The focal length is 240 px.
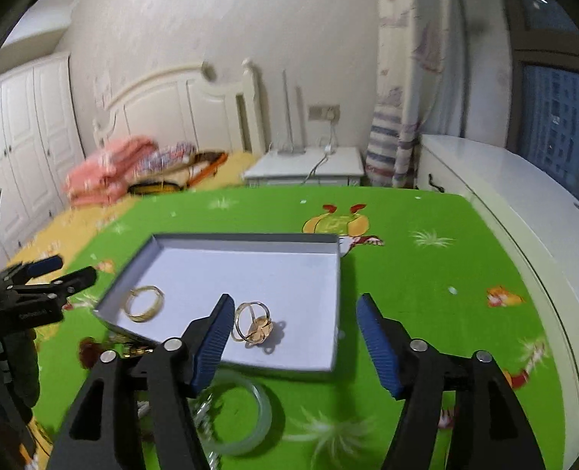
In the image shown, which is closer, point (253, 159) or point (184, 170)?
point (184, 170)

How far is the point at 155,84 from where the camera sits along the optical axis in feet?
3.711

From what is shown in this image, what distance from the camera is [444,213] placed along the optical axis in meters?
0.352

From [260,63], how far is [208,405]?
1410 mm

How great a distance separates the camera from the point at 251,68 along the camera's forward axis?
1.044m

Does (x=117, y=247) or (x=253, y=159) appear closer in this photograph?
(x=117, y=247)

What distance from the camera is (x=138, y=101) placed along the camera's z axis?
1.215 m

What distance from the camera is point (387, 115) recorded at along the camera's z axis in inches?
32.25

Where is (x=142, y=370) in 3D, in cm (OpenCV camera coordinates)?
(-5.2, 4.7, 6.1)

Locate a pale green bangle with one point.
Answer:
(237,416)

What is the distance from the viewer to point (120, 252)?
0.365m

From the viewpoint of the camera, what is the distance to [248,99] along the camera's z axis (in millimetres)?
1135

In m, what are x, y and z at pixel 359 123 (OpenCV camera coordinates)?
(0.378, -0.611, 1.152)

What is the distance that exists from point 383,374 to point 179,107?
161.9 centimetres

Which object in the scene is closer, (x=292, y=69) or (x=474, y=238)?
(x=474, y=238)

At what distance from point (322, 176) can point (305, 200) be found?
0.561 meters

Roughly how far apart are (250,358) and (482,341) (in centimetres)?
23.5

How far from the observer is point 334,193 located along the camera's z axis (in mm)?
444
